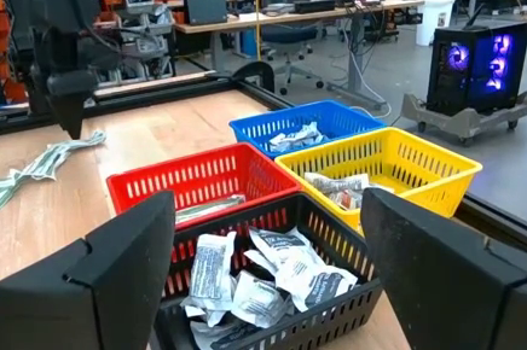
(1) End effector frame, image vertical: up or down toward the black basket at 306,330?
Solution: down
(2) Tell me whether the jaws would still fall short of the yellow tray at 427,173 once pushed 30 cm along their axis.
Solution: no
(3) Looking at the gripper, is the red tray at 229,170 off to its left or its right?
Solution: left
(4) How far should you strafe to line up with the black basket?
Solution: 3.7 cm to the right
